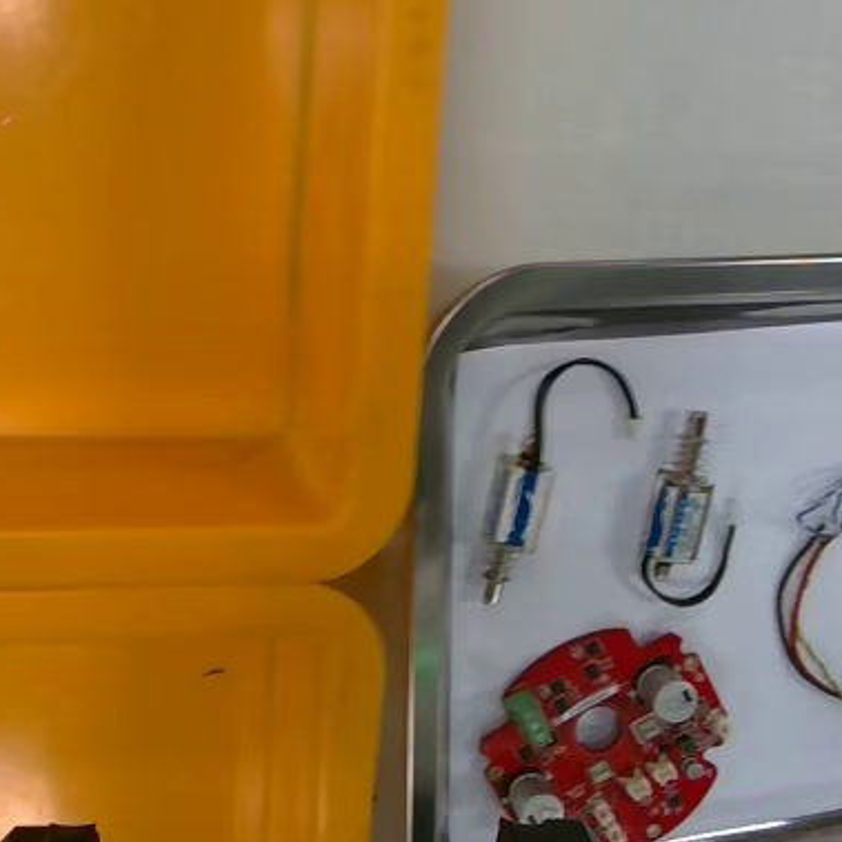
from the camera's view, the circuit board at (627,743) is, relative to the yellow bin at (114,172), on the right.
Toward the circuit board at (627,743), the yellow bin at (114,172) must move in the image in this vertical direction: down.
